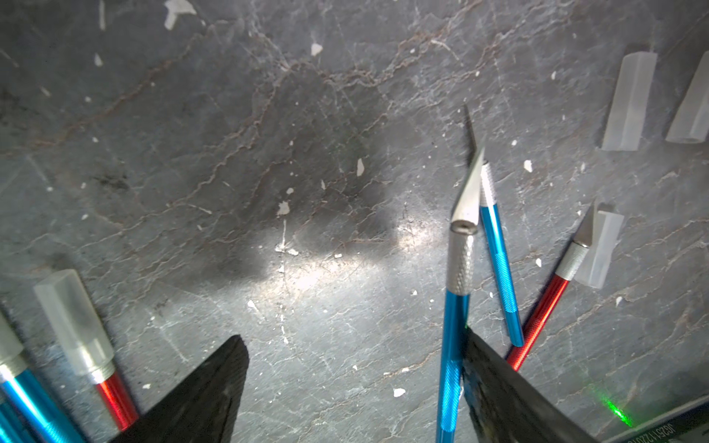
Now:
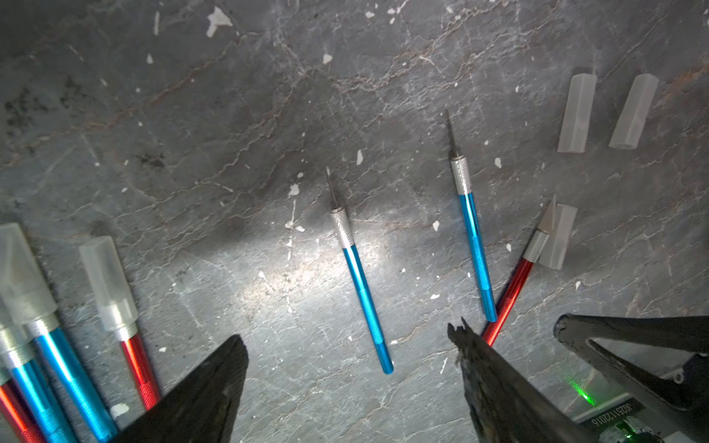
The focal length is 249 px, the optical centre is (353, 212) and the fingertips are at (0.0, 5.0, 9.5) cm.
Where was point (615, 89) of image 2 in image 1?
[677, 70]
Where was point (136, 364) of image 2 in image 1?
[115, 406]
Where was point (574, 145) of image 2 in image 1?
[626, 141]
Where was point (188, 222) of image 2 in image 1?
[162, 249]
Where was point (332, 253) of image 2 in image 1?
[331, 277]
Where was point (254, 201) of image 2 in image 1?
[237, 223]
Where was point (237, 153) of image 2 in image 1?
[213, 169]
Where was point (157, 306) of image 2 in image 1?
[136, 342]
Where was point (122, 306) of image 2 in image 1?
[93, 347]
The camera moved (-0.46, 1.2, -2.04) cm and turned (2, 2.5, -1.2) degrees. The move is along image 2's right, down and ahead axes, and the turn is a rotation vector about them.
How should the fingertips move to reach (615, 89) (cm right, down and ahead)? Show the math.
In image 1: (677, 70)
Lens distortion: small
With the camera's turn undone = (677, 70) rotated by (-2, -2.5, 1.2) degrees = (647, 95)
Shift in x = 647 − 615 = 32 px
Pixels from centre = 647 − 353 = 294 px
Depth = (focal length × move right − pixels from centre × move ahead) ÷ shift = (249 × (-0.46) − 294 × (-2.04)) ÷ 32 = (-114.54 − (-599.76)) ÷ 32 = 485.22 ÷ 32 = 15.2 cm
Right of the camera ≈ 16.1 cm
Down from the camera ≈ -7.0 cm
From the fingertips = (right, down, depth) − fingertips = (16.1, -7.0, 15.2) − (0.0, 5.0, 9.5) = (16.1, -12.0, 5.7) cm
Would the fingertips close on that exact spot? no
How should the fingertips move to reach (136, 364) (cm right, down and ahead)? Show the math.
In image 1: (115, 406)
Lens distortion: small
With the camera's turn undone = (115, 406) rotated by (-2, -2.5, 1.2) degrees = (81, 424)
Shift in y = 424 − 364 = 60 px
Pixels from centre = 424 − 212 = 212 px
Depth = (focal length × move down − pixels from centre × move ahead) ÷ shift = (249 × 1.2 − 212 × (-2.04)) ÷ 60 = (298.8 − (-432.48)) ÷ 60 = 731.28 ÷ 60 = 12.2 cm
Right of the camera ≈ -10.7 cm
Down from the camera ≈ 7.1 cm
From the fingertips = (right, down, depth) − fingertips = (-10.7, 7.1, 12.2) − (0.0, 5.0, 9.5) = (-10.7, 2.1, 2.7) cm
Would the fingertips close on that exact spot? no
